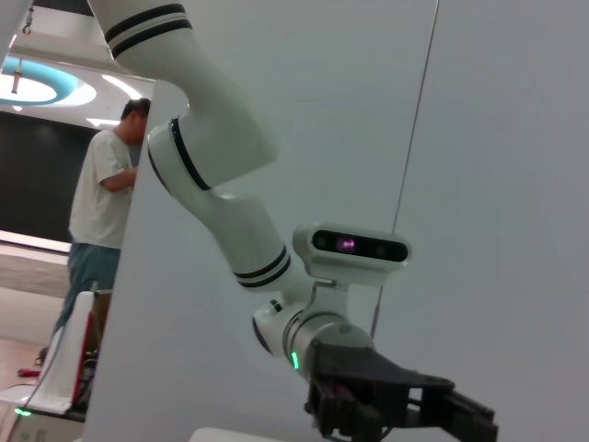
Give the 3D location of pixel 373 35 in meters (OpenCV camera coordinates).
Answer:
(0.099, -0.258, 0.770)

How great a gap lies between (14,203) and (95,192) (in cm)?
287.8

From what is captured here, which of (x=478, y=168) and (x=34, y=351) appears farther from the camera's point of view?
(x=34, y=351)

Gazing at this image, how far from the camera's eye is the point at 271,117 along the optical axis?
2.541ft

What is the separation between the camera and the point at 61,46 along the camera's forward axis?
3331 millimetres

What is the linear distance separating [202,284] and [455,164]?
0.38 metres

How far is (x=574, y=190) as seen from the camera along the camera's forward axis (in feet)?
2.50

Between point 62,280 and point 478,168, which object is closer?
point 478,168

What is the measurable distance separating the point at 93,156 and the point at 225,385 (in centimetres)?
157.2

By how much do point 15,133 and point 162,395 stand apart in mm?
4431

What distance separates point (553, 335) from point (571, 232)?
5.59 inches

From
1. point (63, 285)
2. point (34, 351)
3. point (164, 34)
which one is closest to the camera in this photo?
point (164, 34)

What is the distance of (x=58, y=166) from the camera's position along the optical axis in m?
4.53

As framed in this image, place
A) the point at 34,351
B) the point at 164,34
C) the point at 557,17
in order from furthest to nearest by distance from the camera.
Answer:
the point at 34,351, the point at 557,17, the point at 164,34

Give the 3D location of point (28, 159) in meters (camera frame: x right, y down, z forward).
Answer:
(-2.189, -0.512, 4.535)

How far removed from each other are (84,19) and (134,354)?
3.24 m

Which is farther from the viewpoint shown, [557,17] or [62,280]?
[62,280]

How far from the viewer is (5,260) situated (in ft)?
13.86

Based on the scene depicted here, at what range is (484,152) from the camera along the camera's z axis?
2.504ft

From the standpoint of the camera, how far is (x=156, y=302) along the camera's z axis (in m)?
0.77

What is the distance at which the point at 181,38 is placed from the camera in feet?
1.41

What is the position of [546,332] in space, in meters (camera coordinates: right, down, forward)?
(0.333, 0.149, 0.764)

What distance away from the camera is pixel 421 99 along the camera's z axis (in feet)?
2.51
